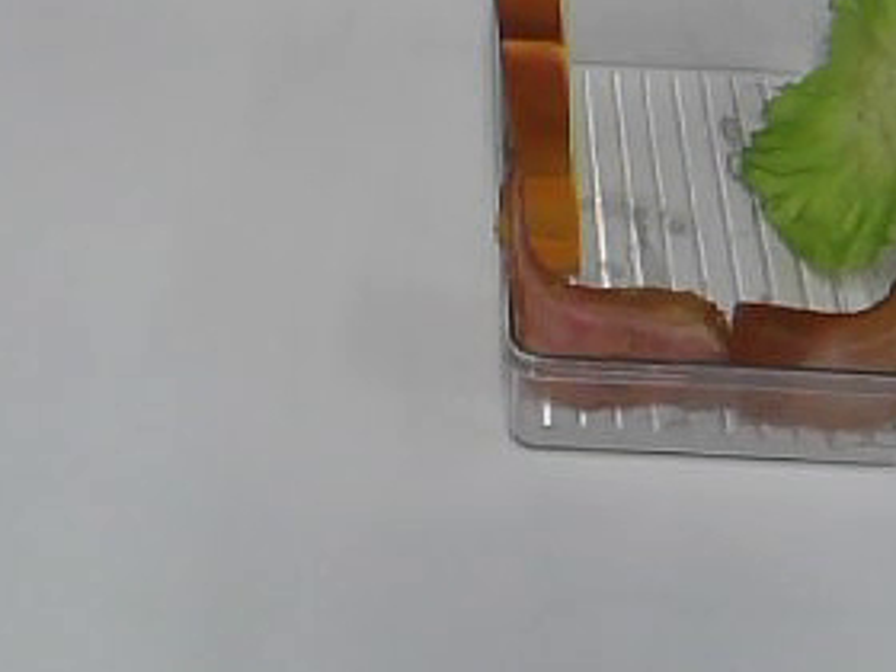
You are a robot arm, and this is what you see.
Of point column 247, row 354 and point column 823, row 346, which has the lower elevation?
Point column 247, row 354
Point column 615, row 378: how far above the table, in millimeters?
33 mm
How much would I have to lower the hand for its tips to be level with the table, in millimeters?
278 mm
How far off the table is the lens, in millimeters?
389 mm
